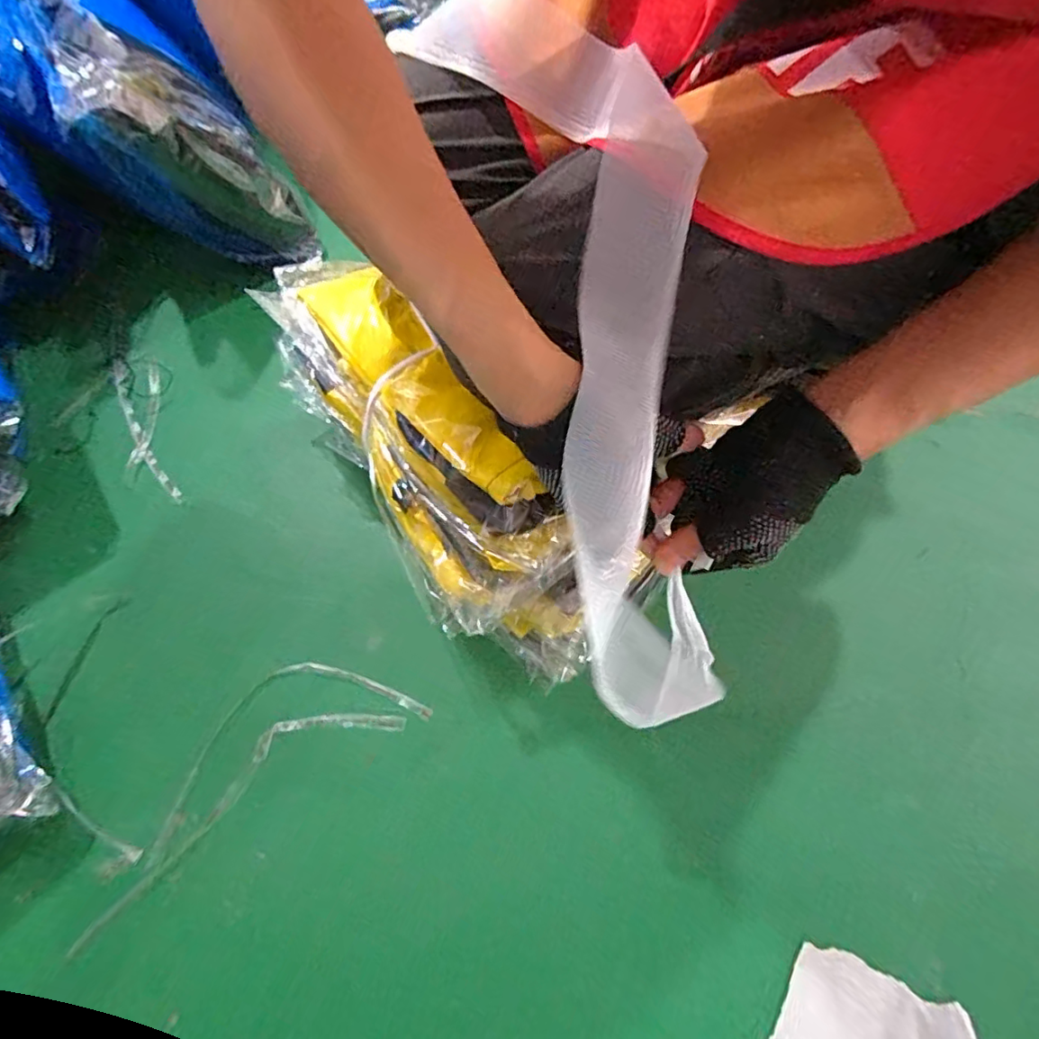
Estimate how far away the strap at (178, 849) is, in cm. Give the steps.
Opposite edges: (65, 957), (431, 709)
Physical span ≈ 33.8 cm
Span in the image = √((431 − 65)² + (957 − 709)²) = 442 px
Focal length ≈ 570 px
Depth = focal length × physical span / span in the image = 570 × 33.8 / 442 = 43.6 cm
